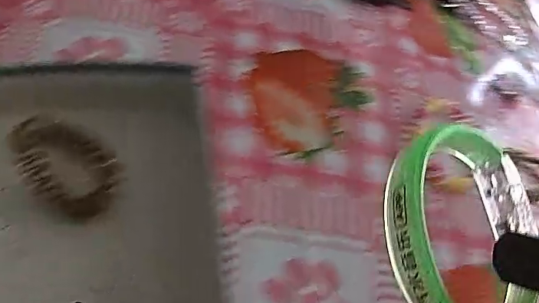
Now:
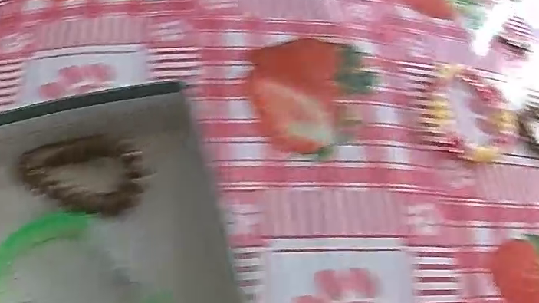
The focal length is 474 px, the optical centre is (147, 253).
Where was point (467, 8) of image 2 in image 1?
[466, 51]
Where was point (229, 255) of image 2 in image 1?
[212, 233]
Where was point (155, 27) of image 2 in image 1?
[172, 15]
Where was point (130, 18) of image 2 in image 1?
[150, 4]
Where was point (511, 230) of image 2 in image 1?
[473, 256]
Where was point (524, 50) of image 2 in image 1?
[513, 99]
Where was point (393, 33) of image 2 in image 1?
[392, 61]
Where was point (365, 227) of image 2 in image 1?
[336, 228]
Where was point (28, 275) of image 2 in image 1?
[20, 220]
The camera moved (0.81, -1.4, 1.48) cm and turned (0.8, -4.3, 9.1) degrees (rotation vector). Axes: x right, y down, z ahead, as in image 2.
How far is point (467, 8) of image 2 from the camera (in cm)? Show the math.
Same point in image 1: (466, 51)
Lens distortion: too large to triangulate
Depth: about 26.5 cm
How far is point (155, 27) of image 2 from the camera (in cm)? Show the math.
Same point in image 1: (172, 15)
Lens distortion: too large to triangulate
Depth: about 26.4 cm
